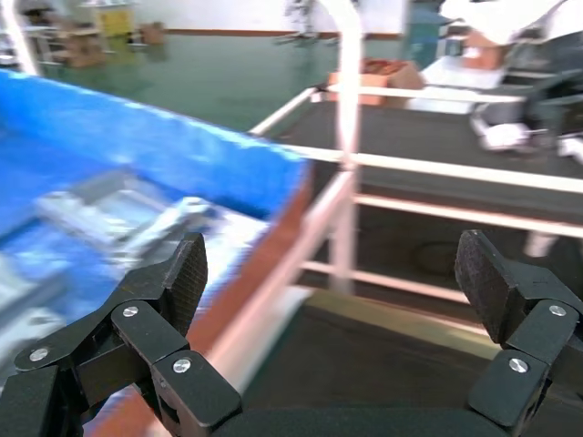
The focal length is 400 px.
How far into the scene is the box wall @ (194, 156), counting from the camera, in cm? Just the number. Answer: 43.6
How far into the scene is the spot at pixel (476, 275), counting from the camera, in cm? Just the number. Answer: 13.9
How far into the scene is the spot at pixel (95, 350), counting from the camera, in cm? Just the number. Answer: 10.3
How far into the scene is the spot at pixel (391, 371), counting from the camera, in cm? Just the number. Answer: 50.9
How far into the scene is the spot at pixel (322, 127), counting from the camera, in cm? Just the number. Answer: 136.5
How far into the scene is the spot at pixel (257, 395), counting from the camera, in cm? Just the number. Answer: 49.3
